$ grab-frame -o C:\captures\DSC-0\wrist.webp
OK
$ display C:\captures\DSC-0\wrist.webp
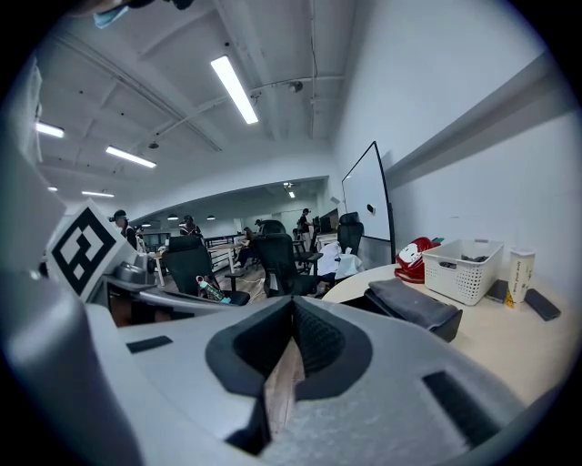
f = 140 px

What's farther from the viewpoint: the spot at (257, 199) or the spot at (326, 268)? the spot at (257, 199)
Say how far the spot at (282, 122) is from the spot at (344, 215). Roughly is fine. approx. 2.4m
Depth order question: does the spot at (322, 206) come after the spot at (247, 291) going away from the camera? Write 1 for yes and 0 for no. 1
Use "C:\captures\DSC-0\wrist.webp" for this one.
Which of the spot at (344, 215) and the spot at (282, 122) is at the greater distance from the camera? the spot at (282, 122)
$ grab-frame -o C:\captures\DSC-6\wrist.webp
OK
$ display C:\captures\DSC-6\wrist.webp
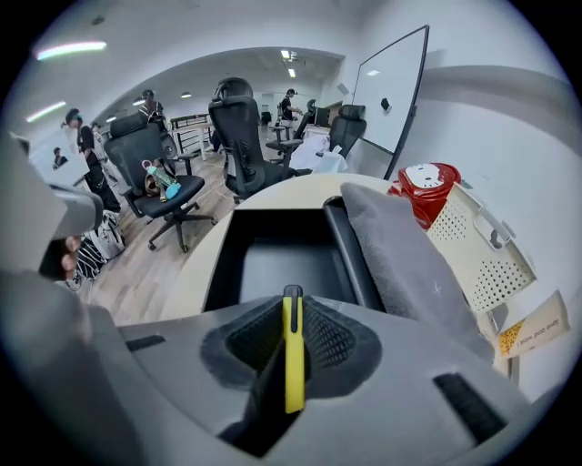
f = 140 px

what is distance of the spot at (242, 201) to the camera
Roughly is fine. approx. 1.5m
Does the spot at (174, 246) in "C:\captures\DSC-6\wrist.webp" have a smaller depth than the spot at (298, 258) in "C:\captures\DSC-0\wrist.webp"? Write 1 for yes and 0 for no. 1
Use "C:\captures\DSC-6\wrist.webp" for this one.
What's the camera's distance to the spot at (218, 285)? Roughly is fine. approx. 0.1m
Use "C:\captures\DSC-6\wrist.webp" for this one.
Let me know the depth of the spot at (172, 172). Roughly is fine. approx. 1.0m
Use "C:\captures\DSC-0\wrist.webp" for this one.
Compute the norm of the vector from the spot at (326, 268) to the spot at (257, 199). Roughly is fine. approx. 3.6m
